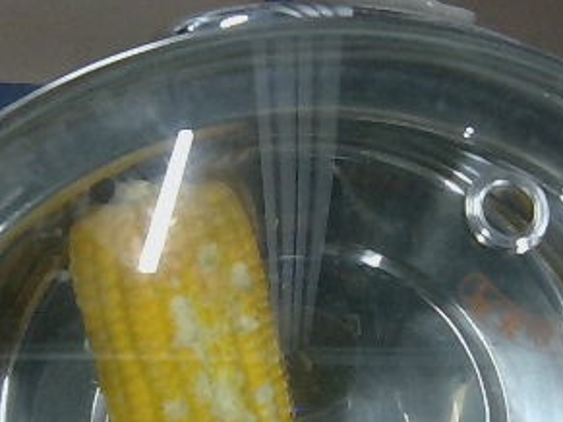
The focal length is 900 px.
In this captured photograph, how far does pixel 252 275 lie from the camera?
0.782ft

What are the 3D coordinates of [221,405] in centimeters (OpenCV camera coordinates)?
(-1.6, 5.1, 23.4)

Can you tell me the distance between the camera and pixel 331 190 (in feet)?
0.75

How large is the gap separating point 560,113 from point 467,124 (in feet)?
0.07

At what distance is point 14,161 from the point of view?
185 mm

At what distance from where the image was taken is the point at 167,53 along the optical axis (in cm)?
18.1

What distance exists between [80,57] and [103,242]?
122 millimetres

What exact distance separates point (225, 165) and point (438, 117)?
5.0 centimetres

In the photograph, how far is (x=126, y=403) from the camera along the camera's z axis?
23.5 cm

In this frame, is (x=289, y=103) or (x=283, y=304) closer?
(x=289, y=103)

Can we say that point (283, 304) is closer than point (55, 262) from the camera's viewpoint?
No

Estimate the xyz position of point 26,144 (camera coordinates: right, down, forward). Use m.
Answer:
(-0.051, -0.013, 0.184)

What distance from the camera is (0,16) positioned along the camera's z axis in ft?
1.04

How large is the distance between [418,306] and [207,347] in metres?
0.07

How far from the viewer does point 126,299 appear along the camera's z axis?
228 millimetres

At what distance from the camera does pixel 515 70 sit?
189 mm

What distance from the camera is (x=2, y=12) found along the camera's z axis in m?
0.32

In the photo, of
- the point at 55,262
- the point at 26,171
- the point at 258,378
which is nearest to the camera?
the point at 26,171

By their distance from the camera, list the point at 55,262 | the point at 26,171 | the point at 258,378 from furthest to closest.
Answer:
the point at 258,378
the point at 55,262
the point at 26,171

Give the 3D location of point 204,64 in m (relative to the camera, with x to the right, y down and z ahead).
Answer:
(-0.016, -0.029, 0.186)

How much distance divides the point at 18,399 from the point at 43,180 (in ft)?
0.22

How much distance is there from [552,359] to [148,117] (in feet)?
0.44
